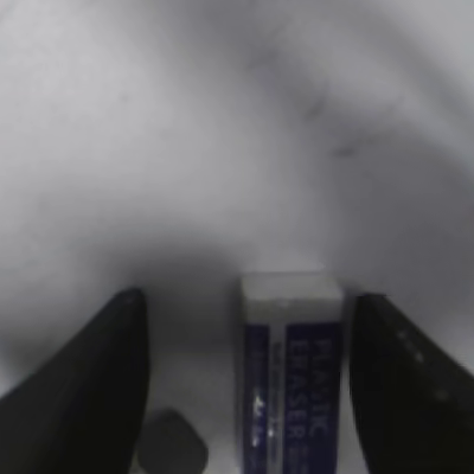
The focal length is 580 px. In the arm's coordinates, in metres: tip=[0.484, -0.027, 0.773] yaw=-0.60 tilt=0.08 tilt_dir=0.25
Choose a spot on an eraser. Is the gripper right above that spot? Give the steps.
Eraser: at (289, 385)
Going straight down, the gripper lands at: (248, 350)
Error right in the picture ≈ 0.009 m
Error up in the picture ≈ -0.006 m
Picture right, in the arm's axes = (cos(yaw), sin(yaw)) = (cos(-0.60), sin(-0.60)) = (0.825, -0.565)
Picture up, in the arm's axes = (-sin(yaw), cos(yaw)) = (0.565, 0.825)
Move = error right * picture right + error up * picture up = 0.009 * (0.825, -0.565) + (-0.006) * (0.565, 0.825) = (0.004, -0.010) m
Target = tip + move = (0.484, -0.027) + (0.004, -0.010) = (0.488, -0.037) m
Length of the move = sqrt(0.004^2 + (-0.010)^2) = 0.011 m
Lined up (within 0.02 m)? 0.011 < 0.02, so yes
